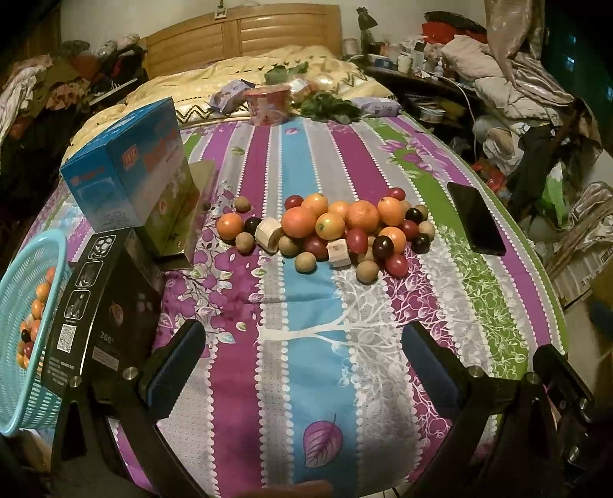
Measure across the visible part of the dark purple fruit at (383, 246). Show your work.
Physical size ≈ 2.7 cm
Opposite edges: (383, 235), (383, 259)
Size in pixels = 259 - 235 = 24 px
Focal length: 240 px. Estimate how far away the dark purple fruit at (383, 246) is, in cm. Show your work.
Distance from the camera = focal length × physical size / size in pixels = 240 × 2.7 / 24 = 27.0 cm
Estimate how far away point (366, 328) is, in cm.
22.6
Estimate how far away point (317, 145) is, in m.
0.467
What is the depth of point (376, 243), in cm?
25.9
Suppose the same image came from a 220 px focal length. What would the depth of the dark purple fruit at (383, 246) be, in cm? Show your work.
Distance from the camera = focal length × physical size / size in pixels = 220 × 2.7 / 24 = 24.8 cm
